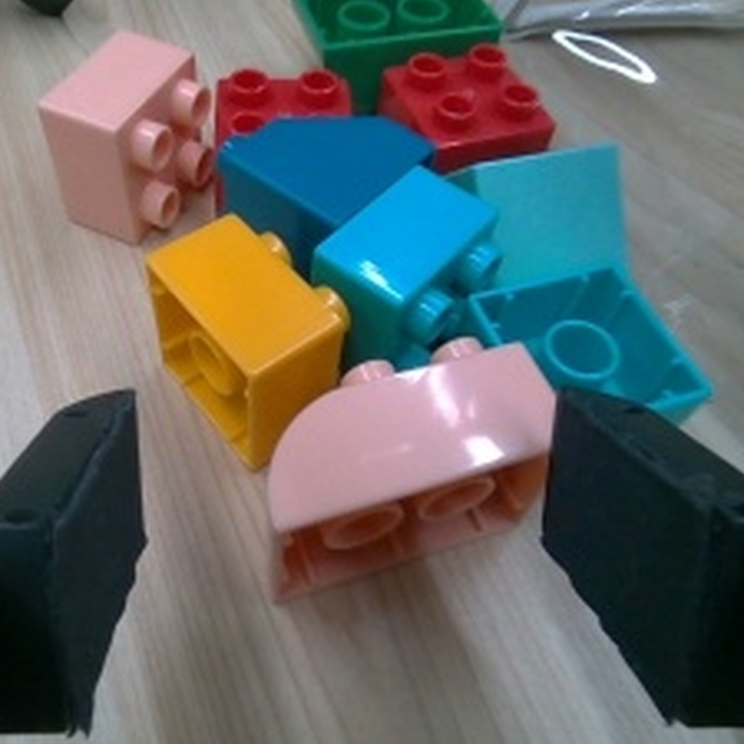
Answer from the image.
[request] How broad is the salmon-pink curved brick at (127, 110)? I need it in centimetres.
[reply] 3.4
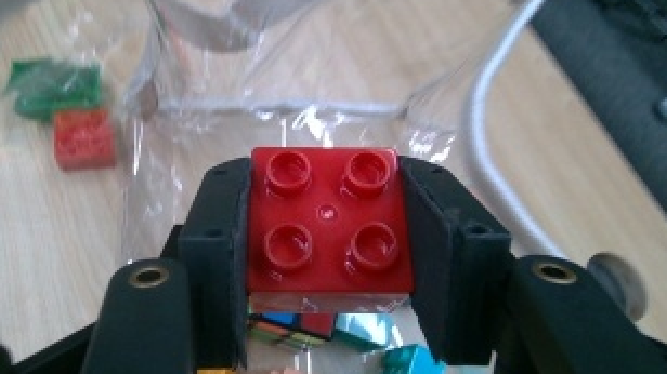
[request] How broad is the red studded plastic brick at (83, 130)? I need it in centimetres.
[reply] 3.1
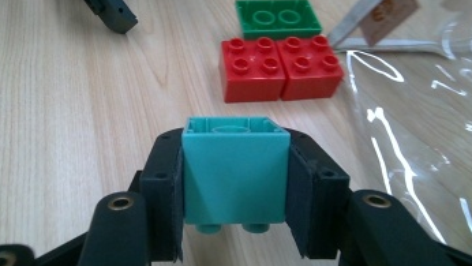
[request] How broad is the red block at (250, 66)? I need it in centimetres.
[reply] 3.2
